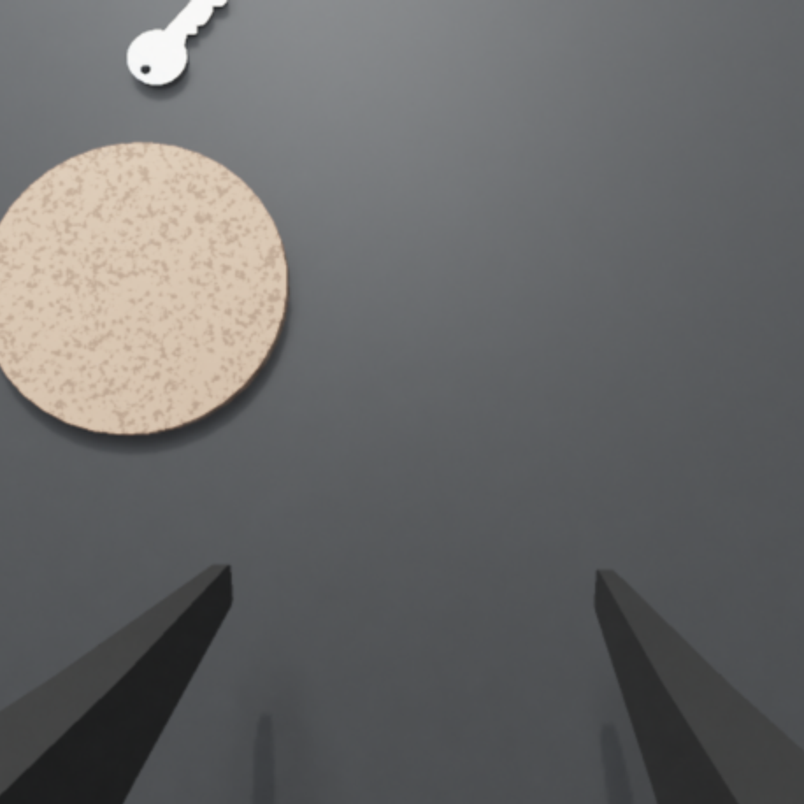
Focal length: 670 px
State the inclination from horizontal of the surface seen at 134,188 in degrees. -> 0 deg
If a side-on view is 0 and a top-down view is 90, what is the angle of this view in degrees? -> 81 deg
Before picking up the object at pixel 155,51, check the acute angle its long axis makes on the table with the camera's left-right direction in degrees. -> 43 deg
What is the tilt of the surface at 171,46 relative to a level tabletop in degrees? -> 2 deg
